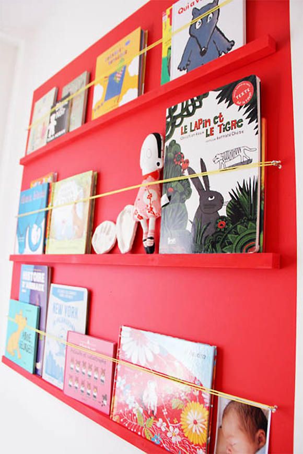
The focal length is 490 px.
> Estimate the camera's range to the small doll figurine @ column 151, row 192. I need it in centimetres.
101.3
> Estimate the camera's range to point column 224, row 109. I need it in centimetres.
92.1
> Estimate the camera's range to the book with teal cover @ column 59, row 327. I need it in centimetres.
124.7
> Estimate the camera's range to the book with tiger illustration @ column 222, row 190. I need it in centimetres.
90.0
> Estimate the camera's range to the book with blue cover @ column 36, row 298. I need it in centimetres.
135.8
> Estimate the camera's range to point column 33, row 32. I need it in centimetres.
171.4
